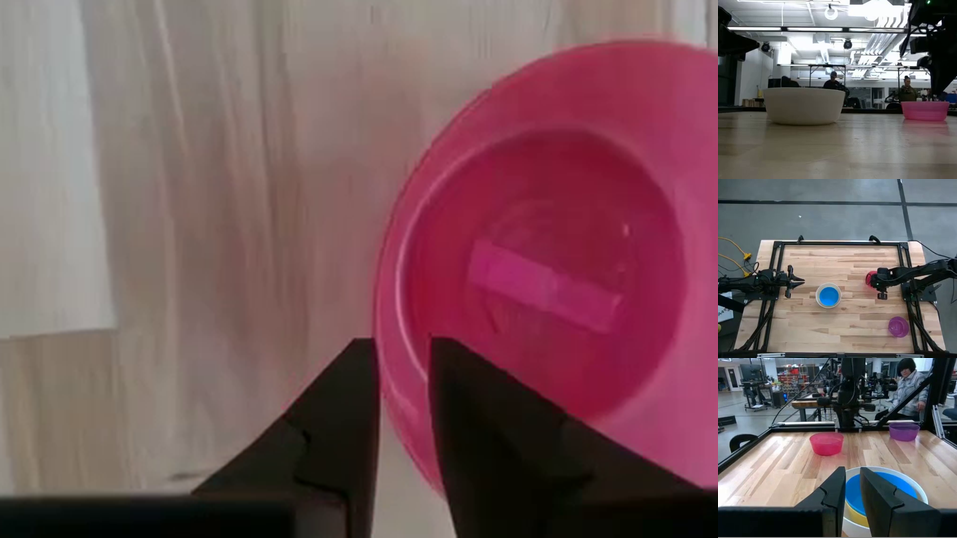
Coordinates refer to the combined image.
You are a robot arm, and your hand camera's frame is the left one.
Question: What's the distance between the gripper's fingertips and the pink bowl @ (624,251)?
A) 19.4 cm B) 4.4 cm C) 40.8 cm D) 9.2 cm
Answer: D

